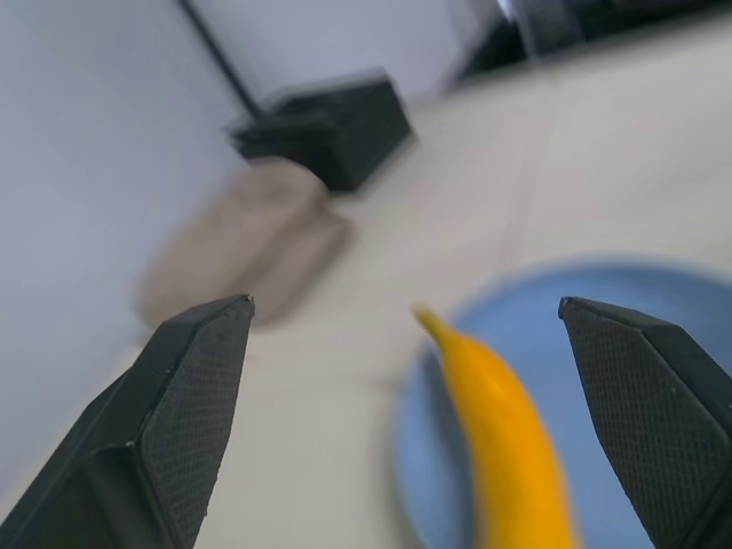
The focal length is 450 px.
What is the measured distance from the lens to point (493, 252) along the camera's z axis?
0.33 m

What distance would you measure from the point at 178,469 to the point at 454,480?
177 millimetres

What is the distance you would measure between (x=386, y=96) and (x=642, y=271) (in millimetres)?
366

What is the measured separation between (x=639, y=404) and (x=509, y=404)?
0.425ft

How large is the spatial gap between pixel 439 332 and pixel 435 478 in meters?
0.07

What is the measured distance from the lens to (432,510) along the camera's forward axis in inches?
7.92

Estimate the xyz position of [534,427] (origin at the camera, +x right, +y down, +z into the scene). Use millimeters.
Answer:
(72, 65, 191)

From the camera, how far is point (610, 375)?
8.3cm

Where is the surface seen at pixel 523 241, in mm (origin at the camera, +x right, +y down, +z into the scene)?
(111, -24, 321)

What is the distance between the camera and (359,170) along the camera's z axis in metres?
0.50

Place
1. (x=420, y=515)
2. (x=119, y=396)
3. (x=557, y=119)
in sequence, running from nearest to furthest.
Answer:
(x=119, y=396), (x=420, y=515), (x=557, y=119)

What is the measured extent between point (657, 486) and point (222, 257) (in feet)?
1.23

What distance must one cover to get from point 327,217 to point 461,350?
0.853 ft

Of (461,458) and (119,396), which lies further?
(461,458)

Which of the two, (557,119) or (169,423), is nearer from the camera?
(169,423)

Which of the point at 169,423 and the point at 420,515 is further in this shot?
the point at 420,515

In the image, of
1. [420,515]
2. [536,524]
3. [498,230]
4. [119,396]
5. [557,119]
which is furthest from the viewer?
[557,119]

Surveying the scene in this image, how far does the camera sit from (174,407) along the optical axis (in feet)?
0.21

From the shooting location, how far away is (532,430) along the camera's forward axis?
0.19 metres

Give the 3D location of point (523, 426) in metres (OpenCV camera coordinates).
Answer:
(0.066, 0.064, 0.190)

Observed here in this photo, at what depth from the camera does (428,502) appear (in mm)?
204

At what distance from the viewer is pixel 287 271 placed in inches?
15.93

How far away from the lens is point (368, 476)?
240 mm
